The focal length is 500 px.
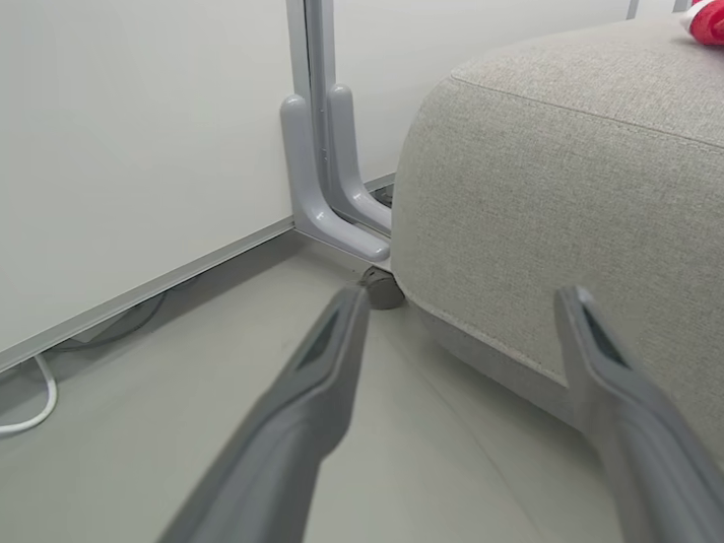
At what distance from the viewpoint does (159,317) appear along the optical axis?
696 millimetres

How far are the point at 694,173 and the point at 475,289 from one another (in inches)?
8.08

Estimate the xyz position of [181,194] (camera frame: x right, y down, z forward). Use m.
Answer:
(-0.196, -0.086, 0.606)

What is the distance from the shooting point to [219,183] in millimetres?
636

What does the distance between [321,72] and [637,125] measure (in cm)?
47.7

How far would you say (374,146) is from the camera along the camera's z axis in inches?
32.04

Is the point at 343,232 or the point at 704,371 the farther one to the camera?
the point at 343,232

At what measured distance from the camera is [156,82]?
0.536 meters

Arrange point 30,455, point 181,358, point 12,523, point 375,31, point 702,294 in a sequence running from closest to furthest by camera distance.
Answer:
point 702,294 → point 12,523 → point 30,455 → point 181,358 → point 375,31

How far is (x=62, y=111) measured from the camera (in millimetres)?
489

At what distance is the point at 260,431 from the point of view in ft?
0.249

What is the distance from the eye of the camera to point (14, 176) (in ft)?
1.590

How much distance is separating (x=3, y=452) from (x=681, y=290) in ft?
2.041

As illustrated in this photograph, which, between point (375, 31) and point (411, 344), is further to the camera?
point (375, 31)

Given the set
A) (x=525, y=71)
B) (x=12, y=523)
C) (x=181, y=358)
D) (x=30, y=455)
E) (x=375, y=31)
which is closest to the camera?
(x=525, y=71)

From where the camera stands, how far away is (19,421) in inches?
22.44

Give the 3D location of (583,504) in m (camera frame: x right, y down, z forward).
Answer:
(0.206, 0.222, 0.435)

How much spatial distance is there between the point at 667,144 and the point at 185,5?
18.50 inches

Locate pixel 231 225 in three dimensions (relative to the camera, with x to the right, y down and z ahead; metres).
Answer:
(-0.159, -0.058, 0.671)

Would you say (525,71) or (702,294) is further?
(525,71)

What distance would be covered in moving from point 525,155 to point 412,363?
0.325 meters

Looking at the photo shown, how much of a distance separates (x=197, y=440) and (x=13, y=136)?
0.315m

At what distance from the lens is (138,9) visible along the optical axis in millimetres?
495
